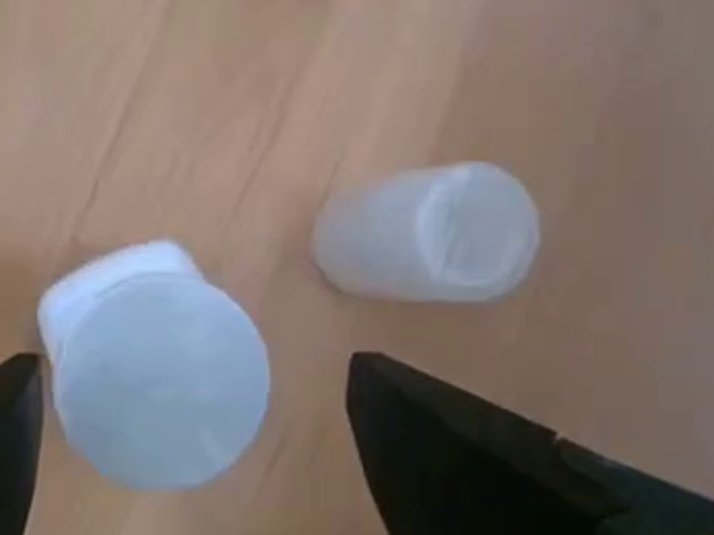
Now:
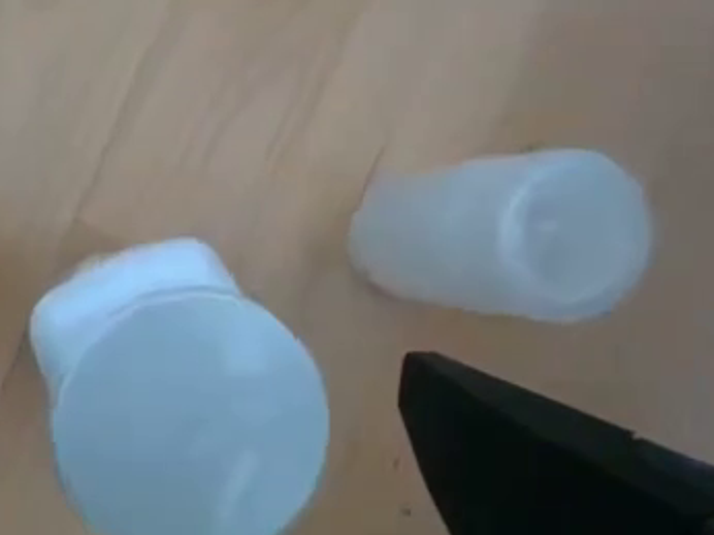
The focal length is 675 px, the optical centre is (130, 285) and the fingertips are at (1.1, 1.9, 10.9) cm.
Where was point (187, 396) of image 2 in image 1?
[158, 357]
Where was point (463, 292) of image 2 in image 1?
[394, 283]
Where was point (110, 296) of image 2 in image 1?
[99, 283]
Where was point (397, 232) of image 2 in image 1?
[342, 234]
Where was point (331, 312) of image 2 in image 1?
[294, 307]
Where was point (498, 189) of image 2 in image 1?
[416, 195]
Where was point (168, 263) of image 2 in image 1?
[148, 259]
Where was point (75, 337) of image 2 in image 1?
[69, 314]
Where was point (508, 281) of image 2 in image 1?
[426, 272]
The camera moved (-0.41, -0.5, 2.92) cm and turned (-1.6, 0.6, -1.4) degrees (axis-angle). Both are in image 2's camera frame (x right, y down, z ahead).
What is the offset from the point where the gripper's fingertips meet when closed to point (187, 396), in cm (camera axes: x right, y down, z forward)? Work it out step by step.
In image 1: (158, 357)
Lens distortion: small
With the camera's turn undone = (158, 357) rotated by (1.6, -0.6, 1.4) degrees = (149, 339)
Disparity in y = 339 - 396 = -57 px
Pixels from centre = 339 - 285 = 54 px
Depth = (focal length * move down - pixels from centre * move ahead) / disparity = (675 * (-0.5) - 54 * 2.92) / (-57) = (-337.5 - 157.68) / (-57) = -495.18 / (-57) = 8.7 cm
Right of the camera = (x - centre x) * depth / focal length = (187 - 130) * 8.7 / 675 = 0.7 cm
Down from the camera = (y - centre y) * depth / focal length = (396 - 285) * 8.7 / 675 = 1.4 cm
Offset = (right, down, depth) - fingertips = (0.7, 1.4, 8.7) - (1.1, 1.9, 10.9) = (-0.4, -0.5, -2.2) cm
Between the fingers? maybe
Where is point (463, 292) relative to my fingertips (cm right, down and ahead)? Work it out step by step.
In image 1: (394, 283)
Lens distortion: small
With the camera's turn undone = (394, 283) rotated by (1.6, -0.6, 1.4) degrees = (386, 271)
Disparity in x = 386 - 463 = -77 px
Pixels from centre = 386 - 130 = 256 px
Depth = (focal length * move right - pixels from centre * move ahead) / disparity = (675 * (-0.41) - 256 * 2.92) / (-77) = (-276.75 - 747.52) / (-77) = -1024.27 / (-77) = 13.3 cm
Right of the camera = (x - centre x) * depth / focal length = (463 - 130) * 13.3 / 675 = 6.6 cm
Down from the camera = (y - centre y) * depth / focal length = (292 - 285) * 13.3 / 675 = 0.1 cm
Offset = (right, down, depth) - fingertips = (6.6, 0.1, 13.3) - (1.1, 1.9, 10.9) = (5.5, -1.8, 2.4) cm
Between the fingers? no
